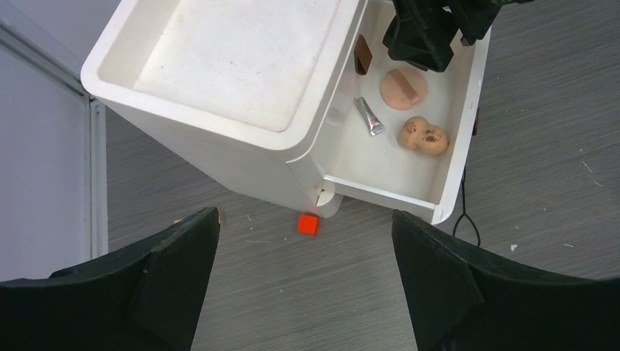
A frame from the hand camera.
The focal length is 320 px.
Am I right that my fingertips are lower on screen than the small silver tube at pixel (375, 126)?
Yes
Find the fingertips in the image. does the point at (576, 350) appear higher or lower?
Lower
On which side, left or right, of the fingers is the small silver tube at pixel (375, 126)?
Right
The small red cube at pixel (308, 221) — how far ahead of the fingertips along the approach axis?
Approximately 6.1in
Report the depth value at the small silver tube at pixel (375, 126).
Approximately 15.8in
